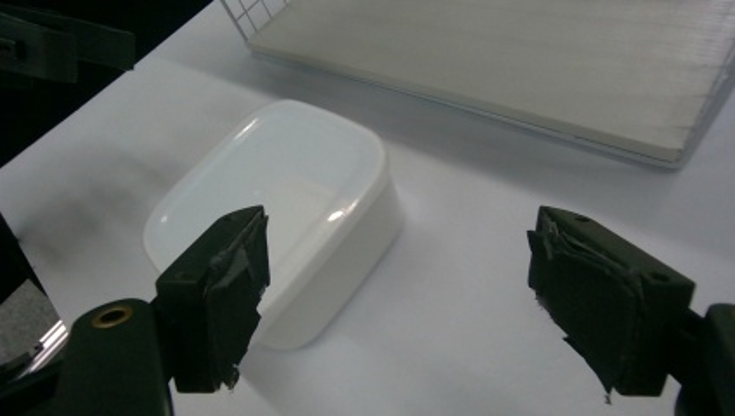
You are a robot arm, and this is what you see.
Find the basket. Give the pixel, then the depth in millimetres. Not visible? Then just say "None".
[486, 59], 275 mm

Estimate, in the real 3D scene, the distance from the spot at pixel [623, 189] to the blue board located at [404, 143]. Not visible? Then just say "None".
None

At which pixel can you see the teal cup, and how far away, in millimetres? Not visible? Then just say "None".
None

